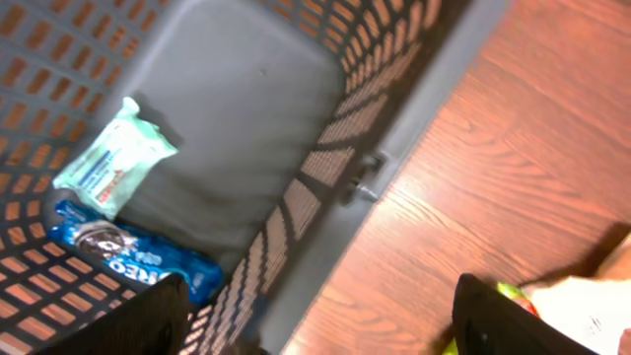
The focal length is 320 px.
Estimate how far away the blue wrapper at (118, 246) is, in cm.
33.3
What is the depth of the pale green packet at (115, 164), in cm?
35.1
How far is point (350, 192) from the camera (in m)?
0.140
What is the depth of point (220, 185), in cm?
38.1
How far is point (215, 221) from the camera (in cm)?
38.1
